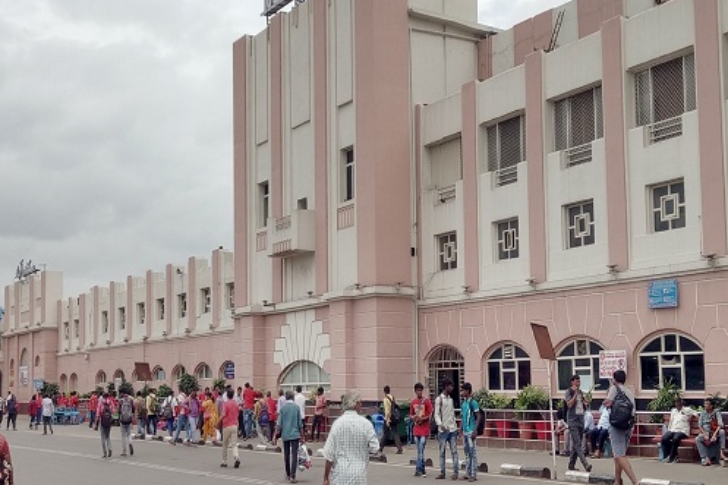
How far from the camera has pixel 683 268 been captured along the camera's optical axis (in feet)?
74.4

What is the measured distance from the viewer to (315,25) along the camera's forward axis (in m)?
34.4

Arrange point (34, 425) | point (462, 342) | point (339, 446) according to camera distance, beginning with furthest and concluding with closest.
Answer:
point (34, 425) → point (462, 342) → point (339, 446)

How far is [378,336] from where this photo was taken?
29.9 metres

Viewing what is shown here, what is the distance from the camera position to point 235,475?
1962cm

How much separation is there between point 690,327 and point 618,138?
5.24m

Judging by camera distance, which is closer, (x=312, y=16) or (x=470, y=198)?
(x=470, y=198)

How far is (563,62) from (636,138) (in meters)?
3.59

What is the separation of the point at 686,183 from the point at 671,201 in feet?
2.12

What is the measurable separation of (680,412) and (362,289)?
12056 millimetres

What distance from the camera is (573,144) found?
87.7 feet

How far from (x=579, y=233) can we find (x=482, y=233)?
358 centimetres

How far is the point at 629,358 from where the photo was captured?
933 inches

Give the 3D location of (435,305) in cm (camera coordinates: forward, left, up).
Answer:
(3015, -223, -197)

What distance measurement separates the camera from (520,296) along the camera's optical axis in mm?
27028

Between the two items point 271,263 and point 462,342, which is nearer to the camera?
point 462,342

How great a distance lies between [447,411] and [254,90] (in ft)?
76.4

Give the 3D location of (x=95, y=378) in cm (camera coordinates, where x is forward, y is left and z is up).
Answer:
(5791, 1635, -829)

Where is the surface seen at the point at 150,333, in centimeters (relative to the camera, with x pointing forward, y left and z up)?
(5172, 1159, -491)

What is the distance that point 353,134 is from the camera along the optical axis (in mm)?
32222

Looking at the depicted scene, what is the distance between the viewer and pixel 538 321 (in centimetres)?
2642

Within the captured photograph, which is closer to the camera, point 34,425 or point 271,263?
point 271,263

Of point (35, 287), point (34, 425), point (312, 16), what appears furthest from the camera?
point (35, 287)
